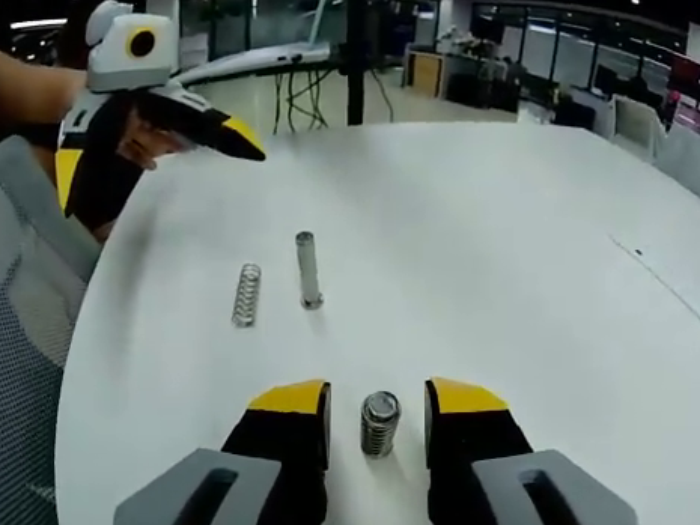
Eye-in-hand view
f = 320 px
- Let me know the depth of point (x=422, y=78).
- About 428.1cm from the camera.
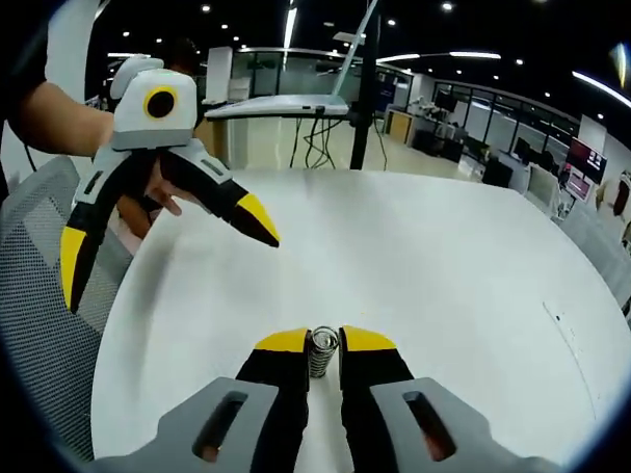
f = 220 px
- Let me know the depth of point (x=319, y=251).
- About 26.0cm from the camera.
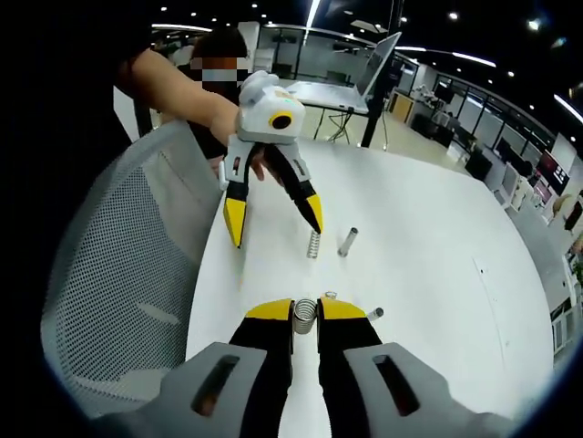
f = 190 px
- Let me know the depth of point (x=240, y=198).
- About 19.6cm from the camera.
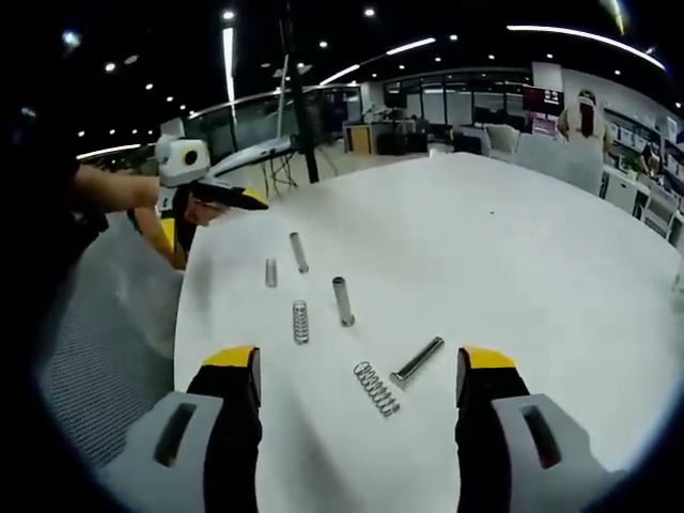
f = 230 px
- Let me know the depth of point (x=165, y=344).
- About 22.0cm from the camera.
